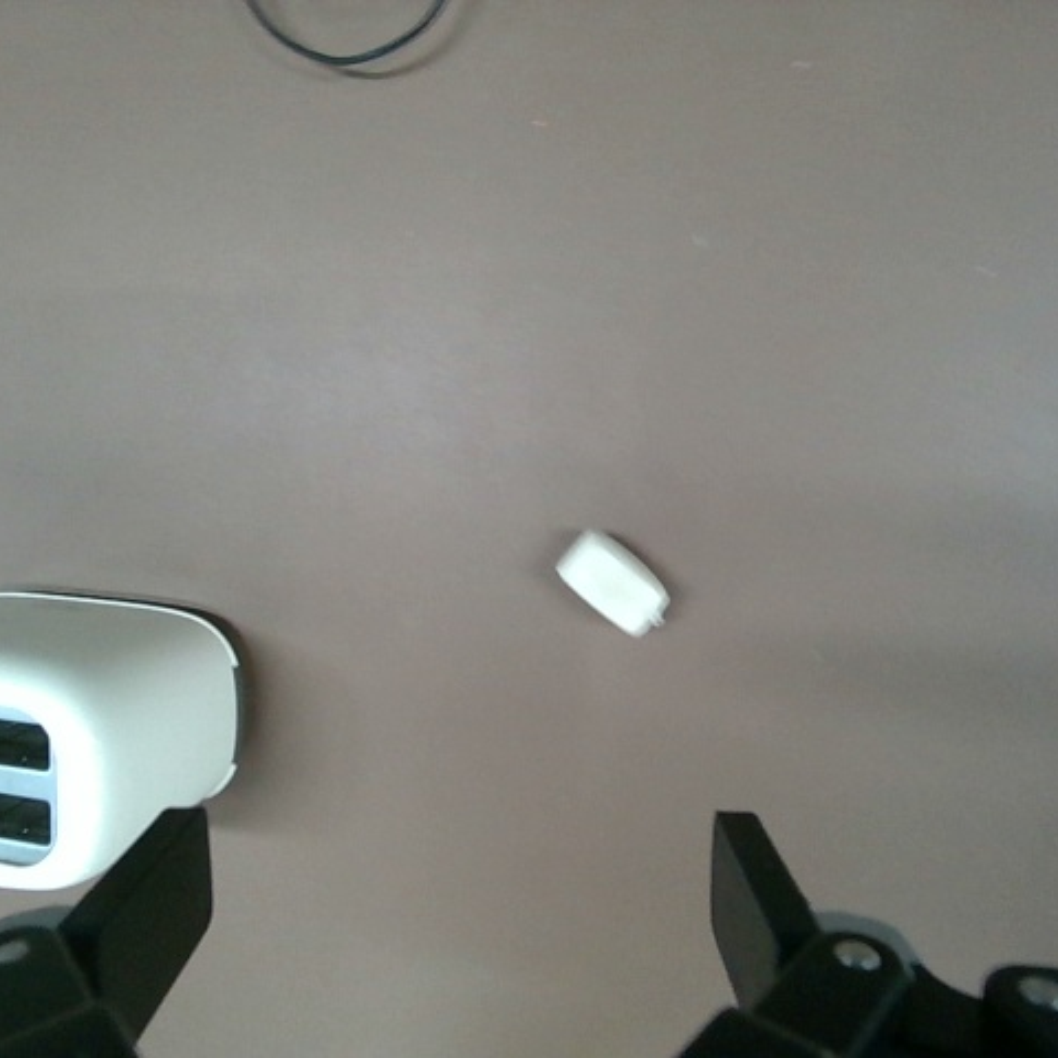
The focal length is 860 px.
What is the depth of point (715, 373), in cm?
52.2
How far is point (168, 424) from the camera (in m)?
0.585
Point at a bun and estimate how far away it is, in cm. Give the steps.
Pixel: (609, 580)
Endpoints: (571, 545), (662, 621)
Size in pixels = √((662 - 571)² + (621 - 545)²) = 119 px
True size ≈ 7.2 cm
Depth = focal length × true size / size in pixels = 860 × 7.2 / 119 = 52.0 cm
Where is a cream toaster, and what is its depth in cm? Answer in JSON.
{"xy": [23, 741], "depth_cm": 47.1}
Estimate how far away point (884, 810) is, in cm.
53.0
